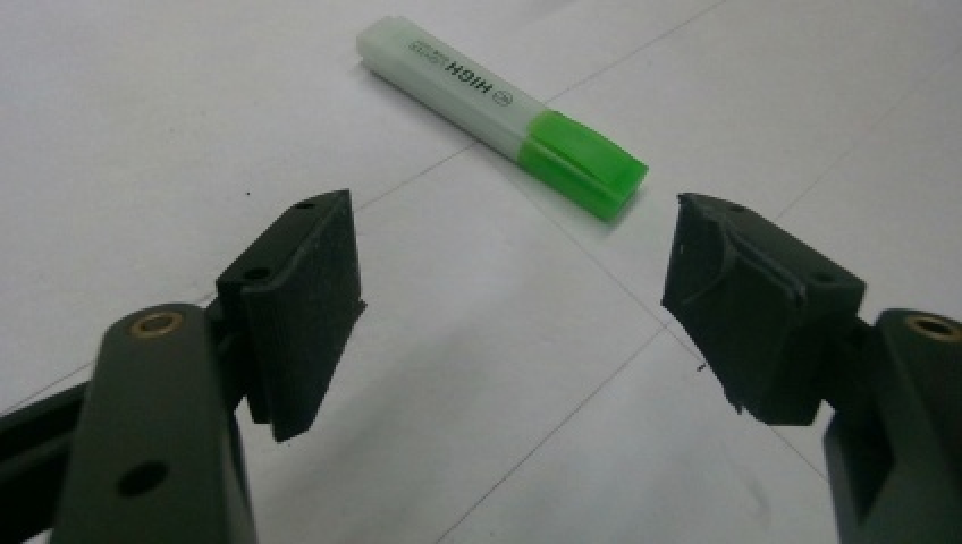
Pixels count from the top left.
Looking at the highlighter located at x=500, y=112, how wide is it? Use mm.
About 23mm across.
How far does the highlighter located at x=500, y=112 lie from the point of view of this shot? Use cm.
The camera is 17.2cm from the highlighter located at x=500, y=112.
